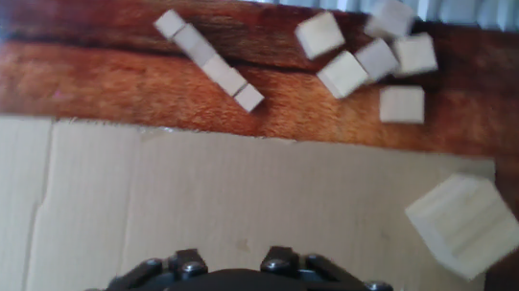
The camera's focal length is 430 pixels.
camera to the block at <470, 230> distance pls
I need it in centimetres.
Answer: 37.0 cm
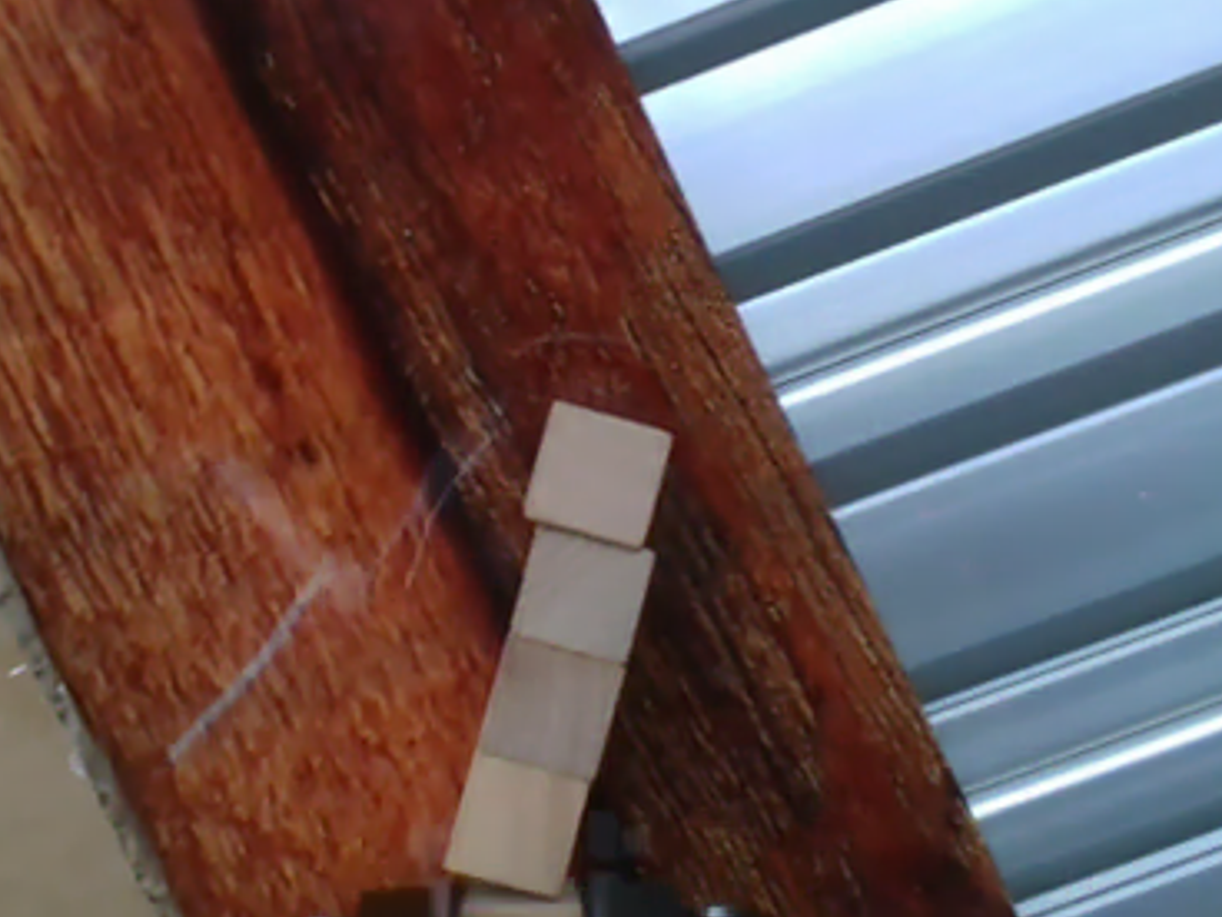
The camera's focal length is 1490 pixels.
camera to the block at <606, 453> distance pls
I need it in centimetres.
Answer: 24.1 cm
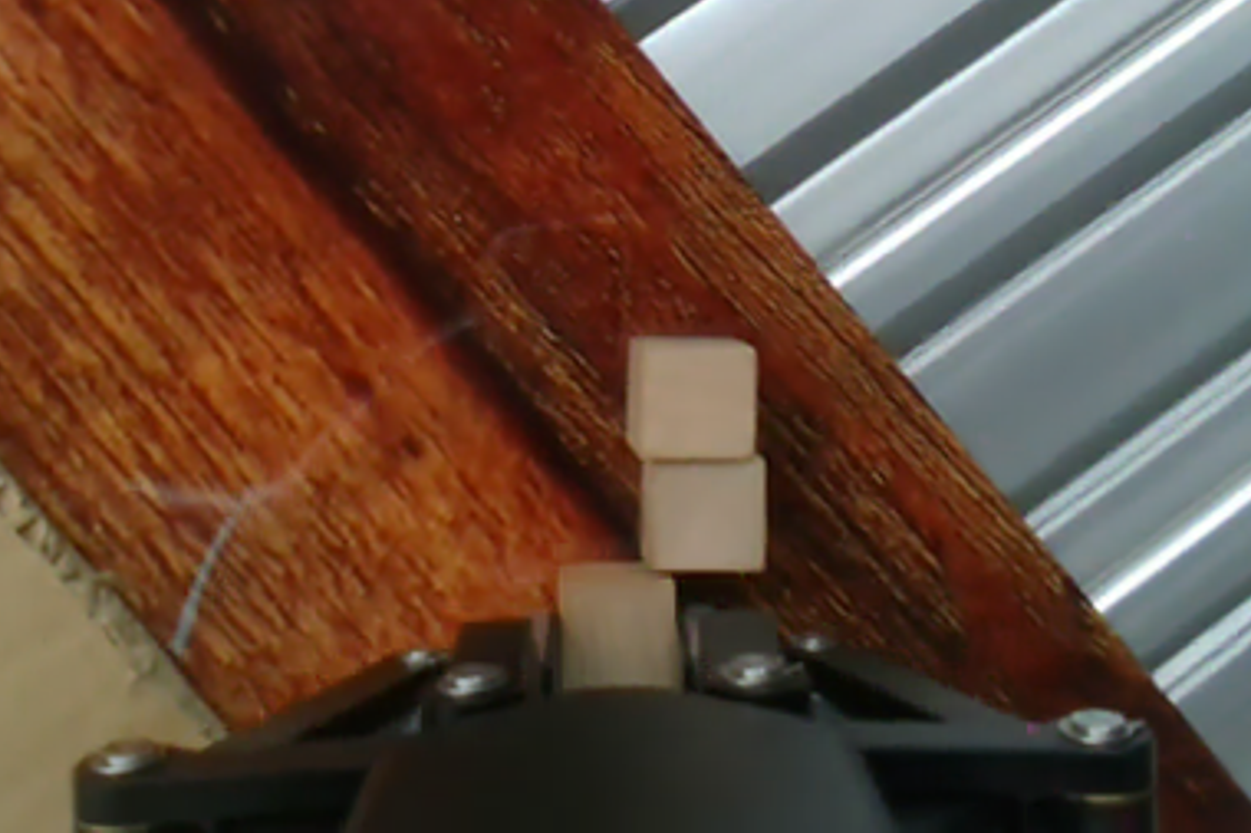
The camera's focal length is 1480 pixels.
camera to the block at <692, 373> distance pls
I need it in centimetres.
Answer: 25.6 cm
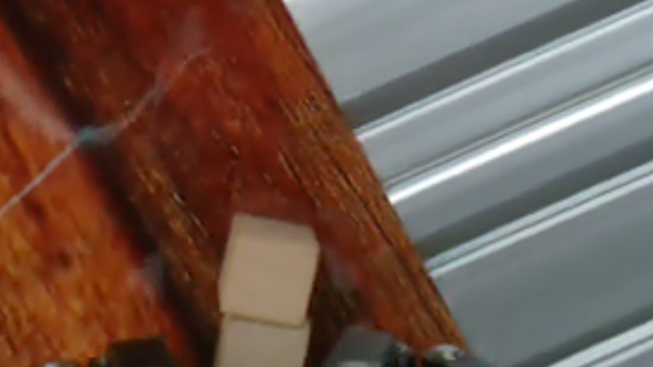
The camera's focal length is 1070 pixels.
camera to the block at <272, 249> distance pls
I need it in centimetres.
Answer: 25.1 cm
